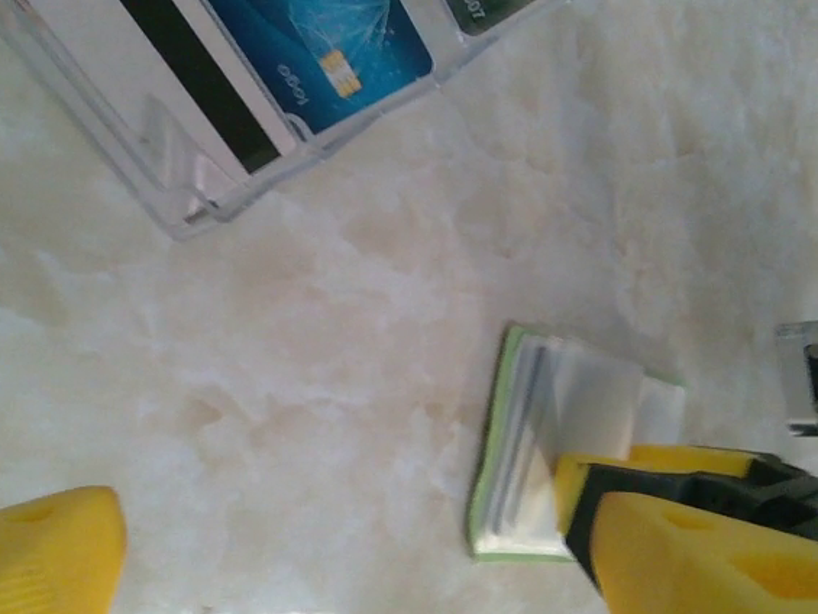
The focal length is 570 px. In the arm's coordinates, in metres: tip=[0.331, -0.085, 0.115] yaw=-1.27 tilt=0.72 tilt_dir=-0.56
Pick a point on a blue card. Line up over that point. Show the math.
Blue card: at (320, 32)
Where the gripper would land: (178, 418)
Offset right in the image ≈ 0.018 m
Offset up in the image ≈ 0.102 m
Image right, in the arm's axes = (cos(yaw), sin(yaw)) = (cos(-1.27), sin(-1.27)) = (0.296, -0.955)
Image up, in the arm's axes = (-sin(yaw), cos(yaw)) = (0.955, 0.296)
Move = offset right · image right + offset up · image up = 0.018 · (0.296, -0.955) + 0.102 · (0.955, 0.296) = (0.103, 0.013) m
Goal = tip + move = (0.331, -0.085) + (0.103, 0.013) = (0.434, -0.072) m
Distance to move = √(0.103² + 0.013²) = 0.104 m
Lined up before moving (within 0.02 m)? 0.104 ≥ 0.02, so no
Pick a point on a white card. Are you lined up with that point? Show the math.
White card: at (175, 61)
Where the gripper would land: (178, 418)
Offset right in the image ≈ -0.013 m
Offset up in the image ≈ 0.094 m
Image right, in the arm's axes = (cos(yaw), sin(yaw)) = (cos(-1.27), sin(-1.27)) = (0.296, -0.955)
Image up, in the arm's axes = (-sin(yaw), cos(yaw)) = (0.955, 0.296)
Move = offset right · image right + offset up · image up = -0.013 · (0.296, -0.955) + 0.094 · (0.955, 0.296) = (0.086, 0.040) m
Goal = tip + move = (0.331, -0.085) + (0.086, 0.040) = (0.417, -0.045) m
Distance to move = √(0.086² + 0.040²) = 0.095 m
Lined up (within 0.02 m)? 0.095 ≥ 0.02, so no
